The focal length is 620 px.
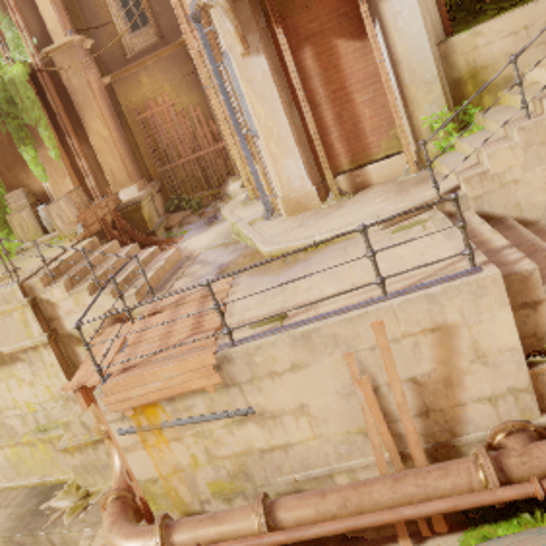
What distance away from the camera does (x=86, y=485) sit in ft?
40.3

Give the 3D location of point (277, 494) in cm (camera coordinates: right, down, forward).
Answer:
(2, 316, 882)

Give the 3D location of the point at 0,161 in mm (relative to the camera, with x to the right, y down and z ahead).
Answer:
(-7971, -3269, 17127)

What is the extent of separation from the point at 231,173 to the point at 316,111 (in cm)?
581

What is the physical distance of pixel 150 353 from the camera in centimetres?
835

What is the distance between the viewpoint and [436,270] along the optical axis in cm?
840

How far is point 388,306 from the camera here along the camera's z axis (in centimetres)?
789

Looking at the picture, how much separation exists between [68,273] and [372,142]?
22.0 ft

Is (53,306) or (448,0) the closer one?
(53,306)

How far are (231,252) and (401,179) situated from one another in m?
3.57

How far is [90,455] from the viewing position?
474 inches

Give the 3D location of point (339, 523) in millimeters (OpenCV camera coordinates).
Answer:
(767, 3099, 7783)

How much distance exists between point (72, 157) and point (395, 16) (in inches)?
373

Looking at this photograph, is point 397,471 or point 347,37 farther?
point 347,37

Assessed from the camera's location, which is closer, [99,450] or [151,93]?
[99,450]

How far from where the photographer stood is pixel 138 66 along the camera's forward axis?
17.6 metres

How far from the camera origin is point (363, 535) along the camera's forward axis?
8987 millimetres

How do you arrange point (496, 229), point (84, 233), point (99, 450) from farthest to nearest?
1. point (84, 233)
2. point (99, 450)
3. point (496, 229)

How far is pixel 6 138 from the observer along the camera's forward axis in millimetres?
16911

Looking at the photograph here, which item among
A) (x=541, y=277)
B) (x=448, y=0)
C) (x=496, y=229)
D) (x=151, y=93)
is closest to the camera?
(x=541, y=277)

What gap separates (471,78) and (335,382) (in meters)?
6.95

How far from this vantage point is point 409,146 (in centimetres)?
1247

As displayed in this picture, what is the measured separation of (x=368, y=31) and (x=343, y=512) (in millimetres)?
8304
